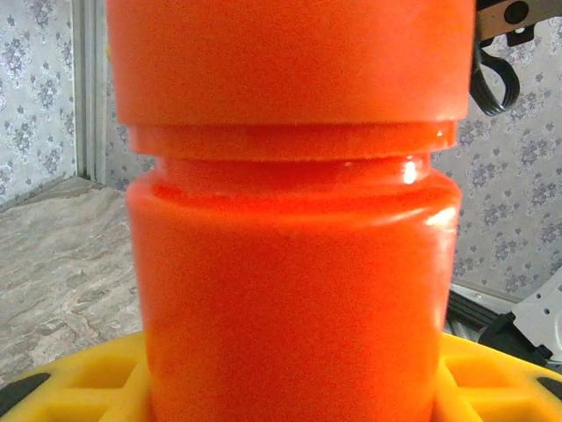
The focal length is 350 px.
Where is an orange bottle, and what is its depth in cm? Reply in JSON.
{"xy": [293, 214], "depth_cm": 4.5}
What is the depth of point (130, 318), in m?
0.440
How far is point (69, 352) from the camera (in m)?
0.379
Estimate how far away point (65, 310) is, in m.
0.424
